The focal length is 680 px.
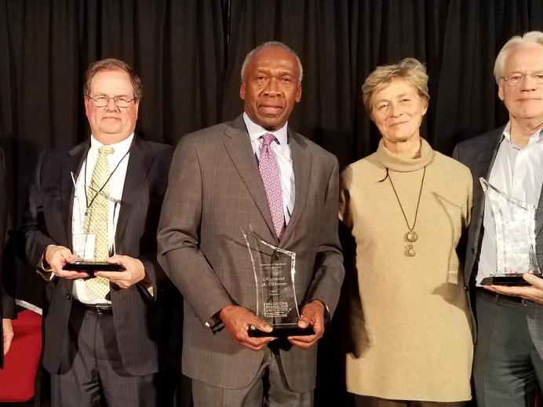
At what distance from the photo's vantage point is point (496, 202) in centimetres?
243

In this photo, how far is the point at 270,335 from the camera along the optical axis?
2136 mm

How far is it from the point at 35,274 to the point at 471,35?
8.42 ft

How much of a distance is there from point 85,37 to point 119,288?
1645mm

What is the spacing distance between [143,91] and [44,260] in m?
1.33

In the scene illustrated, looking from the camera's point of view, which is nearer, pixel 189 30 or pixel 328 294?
pixel 328 294

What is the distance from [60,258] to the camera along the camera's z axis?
240 cm

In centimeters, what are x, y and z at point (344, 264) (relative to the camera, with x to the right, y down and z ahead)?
(35, 29, 324)

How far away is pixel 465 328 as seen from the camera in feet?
8.46

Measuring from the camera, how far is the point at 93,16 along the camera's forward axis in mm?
3540

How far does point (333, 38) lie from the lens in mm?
3609

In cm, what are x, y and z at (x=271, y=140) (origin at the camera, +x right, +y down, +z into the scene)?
(0, -23, 249)

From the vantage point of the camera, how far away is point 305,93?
11.9ft

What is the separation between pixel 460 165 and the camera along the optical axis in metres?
2.77

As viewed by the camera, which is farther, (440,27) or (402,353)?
(440,27)

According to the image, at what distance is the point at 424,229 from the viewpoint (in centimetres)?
259

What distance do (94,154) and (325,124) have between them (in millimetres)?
1334

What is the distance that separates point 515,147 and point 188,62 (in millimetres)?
1698

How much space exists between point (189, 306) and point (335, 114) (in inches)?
64.0

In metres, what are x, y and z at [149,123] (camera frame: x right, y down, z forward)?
(-0.64, -0.42, 3.57)

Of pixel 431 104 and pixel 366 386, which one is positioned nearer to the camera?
pixel 366 386
